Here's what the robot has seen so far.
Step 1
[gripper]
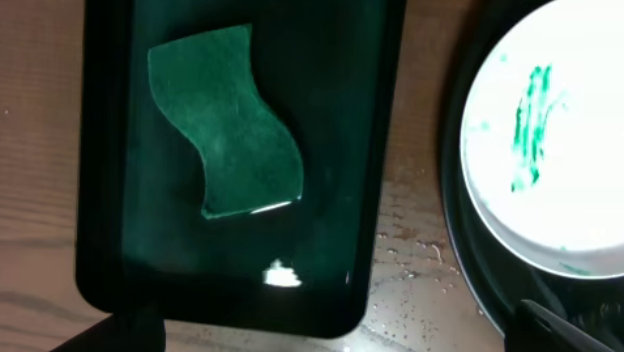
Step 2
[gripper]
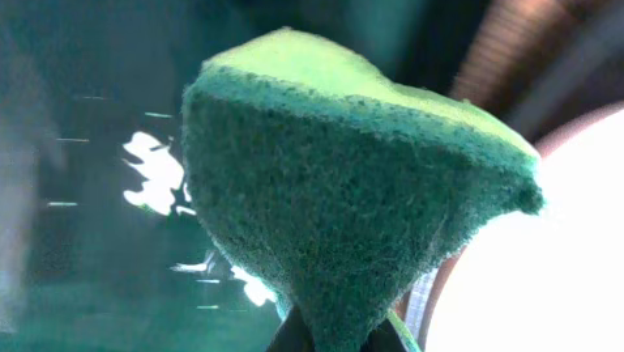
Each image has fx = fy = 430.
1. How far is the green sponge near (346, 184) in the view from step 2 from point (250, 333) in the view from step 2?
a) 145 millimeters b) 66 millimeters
a
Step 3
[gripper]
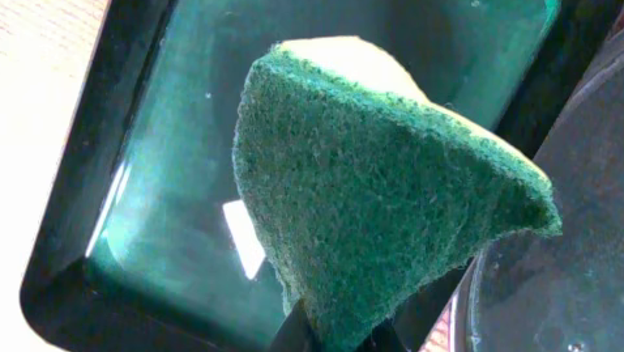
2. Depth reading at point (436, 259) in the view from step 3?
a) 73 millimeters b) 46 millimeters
a
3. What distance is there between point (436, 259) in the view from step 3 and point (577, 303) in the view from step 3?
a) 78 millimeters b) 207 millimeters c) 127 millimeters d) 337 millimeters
b
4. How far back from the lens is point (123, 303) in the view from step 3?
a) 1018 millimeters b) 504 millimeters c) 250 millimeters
c
